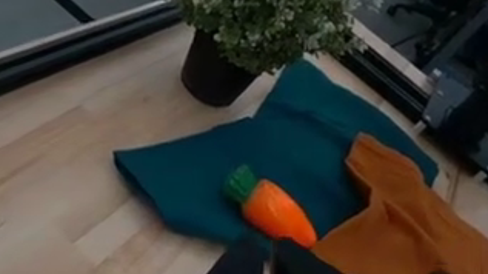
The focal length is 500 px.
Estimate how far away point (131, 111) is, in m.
0.458
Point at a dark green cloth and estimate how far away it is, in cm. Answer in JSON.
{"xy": [290, 142], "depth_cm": 52.7}
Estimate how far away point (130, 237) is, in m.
0.369
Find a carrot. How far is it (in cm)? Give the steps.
Pixel: (273, 213)
Edges: (230, 177), (313, 243)
Apparent size = √((313 - 230)² + (243 - 177)²) = 106 px
Actual size ≈ 8.9 cm
Distance = focal length × actual size / apparent size = 500 × 8.9 / 106 = 42.0 cm
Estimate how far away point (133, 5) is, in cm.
235.8
